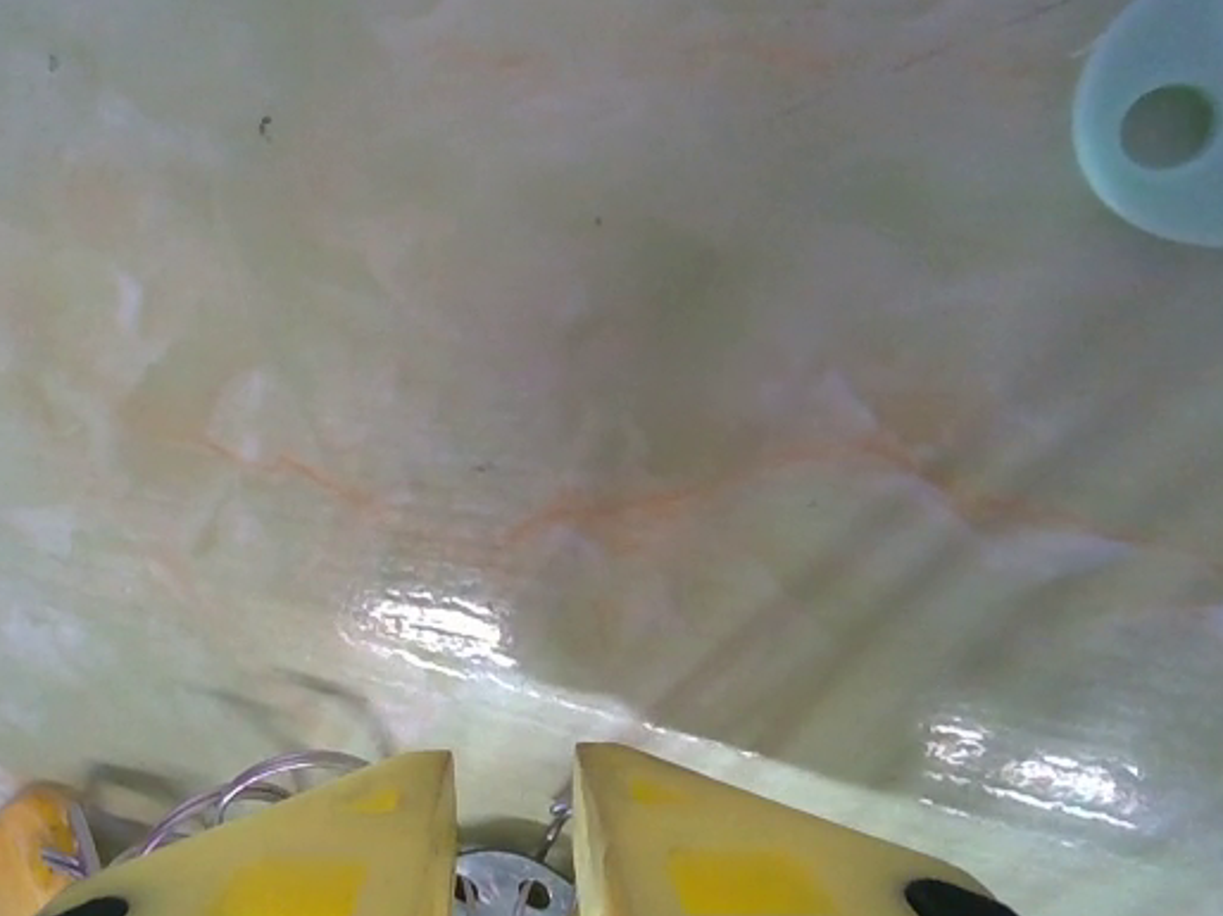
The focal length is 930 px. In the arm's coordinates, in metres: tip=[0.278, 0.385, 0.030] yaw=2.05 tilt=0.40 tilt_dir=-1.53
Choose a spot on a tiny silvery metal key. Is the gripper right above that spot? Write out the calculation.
Tiny silvery metal key: pixel (515, 910)
Going straight down, the gripper lands at: (562, 709)
Error right in the picture ≈ -0.007 m
Error up in the picture ≈ -0.031 m
Picture right, in the arm's axes = (cos(yaw), sin(yaw)) = (cos(2.05), sin(2.05)) = (-0.461, 0.887)
Picture up, in the arm's axes = (-sin(yaw), cos(yaw)) = (-0.887, -0.461)
Move = error right * picture right + error up * picture up = -0.007 * (-0.461, 0.887) + (-0.031) * (-0.887, -0.461) = (0.031, 0.008) m
New position = tip + move = (0.278, 0.385) + (0.031, 0.008) = (0.309, 0.393) m
Distance to move = sqrt(0.031^2 + 0.008^2) = 0.032 m
Lined up (within 0.02 m)? 0.032 >= 0.02, so no
